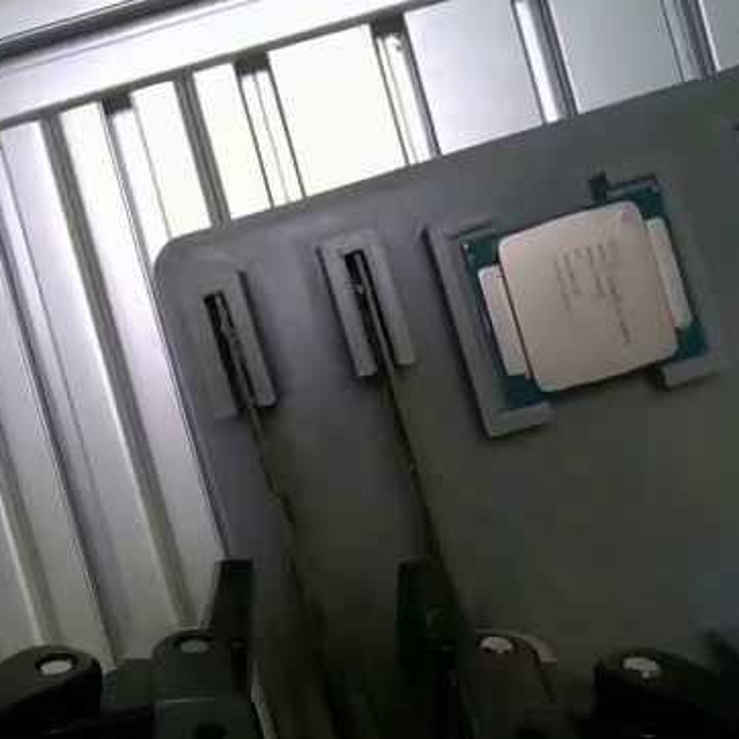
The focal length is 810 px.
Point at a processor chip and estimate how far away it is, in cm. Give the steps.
Location: (582, 280)
Endpoints: (567, 217), (614, 374)
Span in the image = √((614 - 567)² + (374 - 217)²) = 164 px
Physical span ≈ 4.1 cm
Depth = focal length × physical span / span in the image = 810 × 4.1 / 164 = 20.2 cm
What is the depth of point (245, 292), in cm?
20.9
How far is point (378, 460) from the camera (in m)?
0.220
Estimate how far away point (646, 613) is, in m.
0.217
